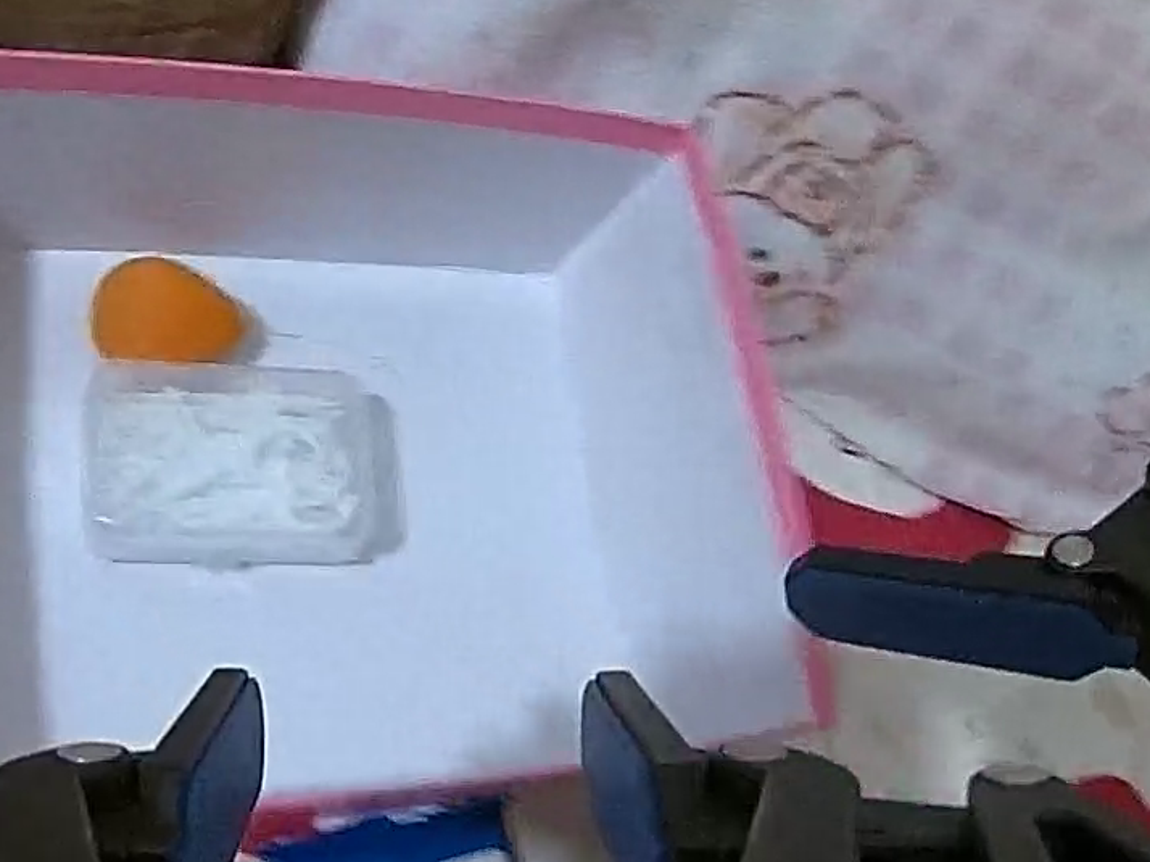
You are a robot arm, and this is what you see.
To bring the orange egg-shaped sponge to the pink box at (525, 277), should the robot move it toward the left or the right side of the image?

right

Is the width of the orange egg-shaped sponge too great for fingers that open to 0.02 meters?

Yes.

